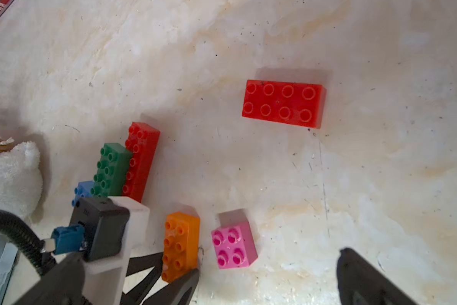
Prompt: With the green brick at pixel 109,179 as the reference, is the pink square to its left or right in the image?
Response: right

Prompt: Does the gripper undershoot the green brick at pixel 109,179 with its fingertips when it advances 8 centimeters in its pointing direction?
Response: yes

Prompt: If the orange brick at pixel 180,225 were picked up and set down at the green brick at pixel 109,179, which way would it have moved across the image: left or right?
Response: left

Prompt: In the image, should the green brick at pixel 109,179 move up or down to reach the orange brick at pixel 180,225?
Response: down

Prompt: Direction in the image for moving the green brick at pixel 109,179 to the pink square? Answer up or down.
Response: down

